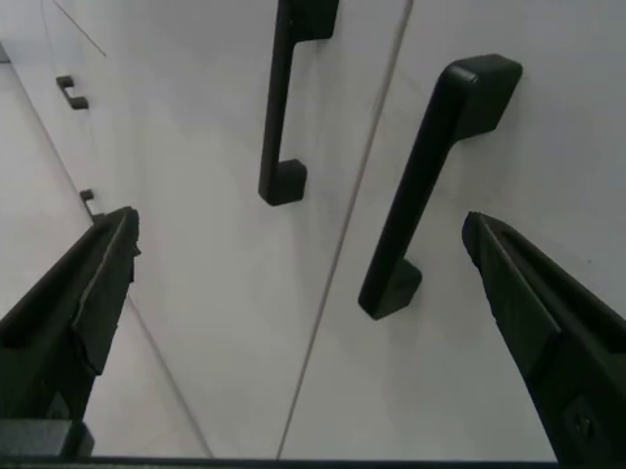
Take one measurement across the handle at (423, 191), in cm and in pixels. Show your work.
Actual size ≈ 10.0 cm
Edges: (366, 310), (490, 55)
Size in the image = √((490 - 366)² + (310 - 55)²) = 284 px
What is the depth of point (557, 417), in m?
0.09
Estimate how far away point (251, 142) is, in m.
0.25
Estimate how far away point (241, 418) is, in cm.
42.0
